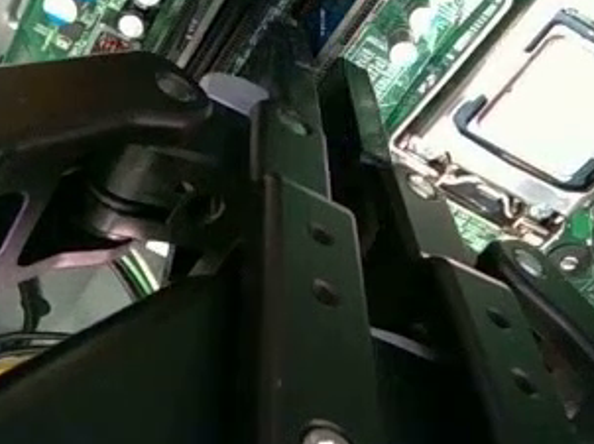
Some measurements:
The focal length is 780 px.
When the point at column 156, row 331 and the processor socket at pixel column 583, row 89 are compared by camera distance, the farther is the processor socket at pixel column 583, row 89.
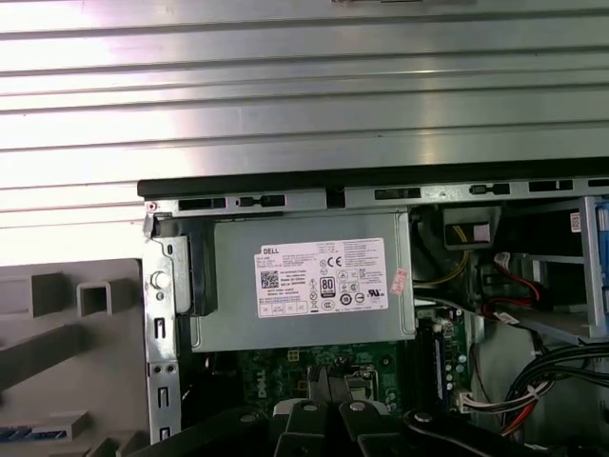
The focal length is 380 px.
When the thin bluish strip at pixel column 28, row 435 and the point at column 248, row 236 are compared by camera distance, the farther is the thin bluish strip at pixel column 28, row 435.
